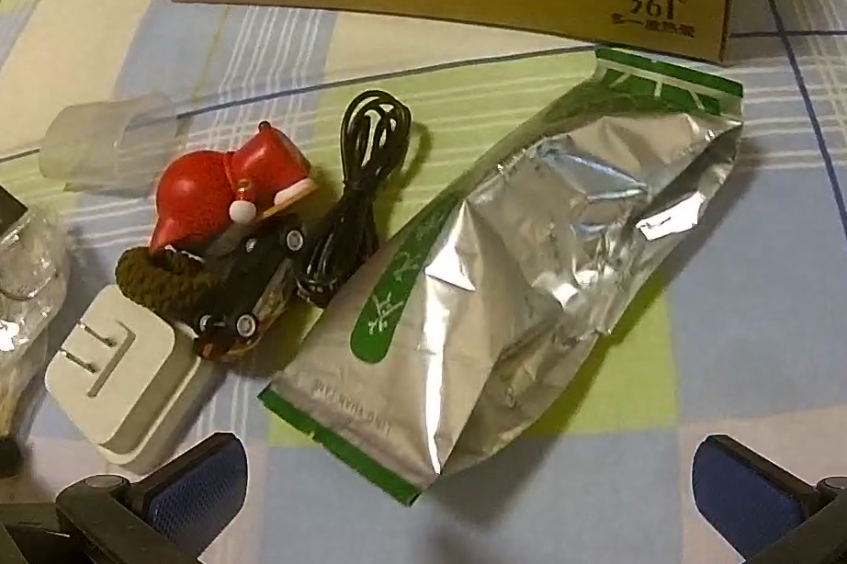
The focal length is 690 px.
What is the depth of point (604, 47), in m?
0.302
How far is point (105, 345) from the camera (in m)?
0.245
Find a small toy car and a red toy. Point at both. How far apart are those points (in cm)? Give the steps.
Small toy car: at (254, 289), depth ≈ 24.9 cm
Red toy: at (208, 190), depth ≈ 26.0 cm
Difference in the image plane ≈ 4.6 cm
Depth difference = 26.0 − 24.9 = 1.1 cm
Distance = √(difference in the image plane² + depth difference²) = √(4.6² + 1.1²) = 4.7 cm
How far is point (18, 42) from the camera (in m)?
0.427
